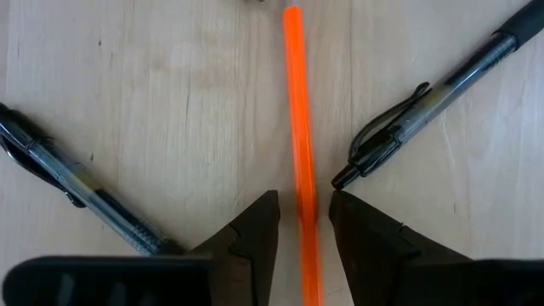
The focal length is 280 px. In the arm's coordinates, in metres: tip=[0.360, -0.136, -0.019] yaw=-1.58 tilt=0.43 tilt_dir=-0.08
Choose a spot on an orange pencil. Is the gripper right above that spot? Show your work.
Orange pencil: pixel (304, 181)
Spot straight below the gripper: (300, 204)
Error right in the image ≈ 0.000 m
Error up in the image ≈ 0.009 m
Image right, in the arm's axes = (cos(yaw), sin(yaw)) = (cos(-1.58), sin(-1.58)) = (-0.009, -1.000)
Image up, in the arm's axes = (-sin(yaw), cos(yaw)) = (1.000, -0.009)
Move = error right × image right + error up × image up = 0.000 × (-0.009, -1.000) + 0.009 × (1.000, -0.009) = (0.009, 0.000) m
Target = tip + move = (0.360, -0.136) + (0.009, 0.000) = (0.369, -0.136) m
Length of the move = √(0.009² + 0.000²) = 0.009 m
Lined up (within 0.02 m)? 0.009 < 0.02, so yes
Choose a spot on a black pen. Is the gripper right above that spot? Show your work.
Black pen: pixel (27, 144)
Spot straight below the gripper: (300, 204)
Error right in the image ≈ -0.094 m
Error up in the image ≈ 0.022 m
Image right, in the arm's axes = (cos(yaw), sin(yaw)) = (cos(-1.58), sin(-1.58)) = (-0.009, -1.000)
Image up, in the arm's axes = (-sin(yaw), cos(yaw)) = (1.000, -0.009)
Move = error right × image right + error up × image up = -0.094 × (-0.009, -1.000) + 0.022 × (1.000, -0.009) = (0.023, 0.094) m
Target = tip + move = (0.360, -0.136) + (0.023, 0.094) = (0.383, -0.042) m
Length of the move = √(0.023² + 0.094²) = 0.097 m
Lined up (within 0.02 m)? 0.097 ≥ 0.02, so no
